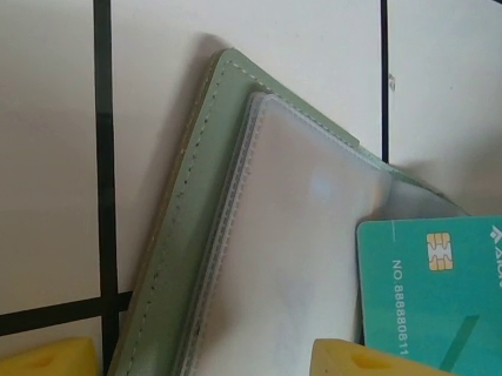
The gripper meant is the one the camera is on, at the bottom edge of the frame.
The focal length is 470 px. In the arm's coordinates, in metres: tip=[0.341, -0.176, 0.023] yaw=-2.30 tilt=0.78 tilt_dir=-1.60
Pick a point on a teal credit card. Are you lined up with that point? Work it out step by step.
Teal credit card: at (437, 290)
Going straight down, the gripper lands at: (183, 350)
Offset right in the picture ≈ 0.082 m
Offset up in the picture ≈ 0.004 m
Picture right, in the arm's axes = (cos(yaw), sin(yaw)) = (cos(-2.30), sin(-2.30)) = (-0.666, -0.746)
Picture up, in the arm's axes = (-sin(yaw), cos(yaw)) = (0.746, -0.666)
Move = offset right * picture right + offset up * picture up = 0.082 * (-0.666, -0.746) + 0.004 * (0.746, -0.666) = (-0.052, -0.064) m
New position = tip + move = (0.341, -0.176) + (-0.052, -0.064) = (0.289, -0.240) m
Distance to move = sqrt((-0.052)^2 + (-0.064)^2) = 0.082 m
Lined up (within 0.02 m)? 0.082 >= 0.02, so no
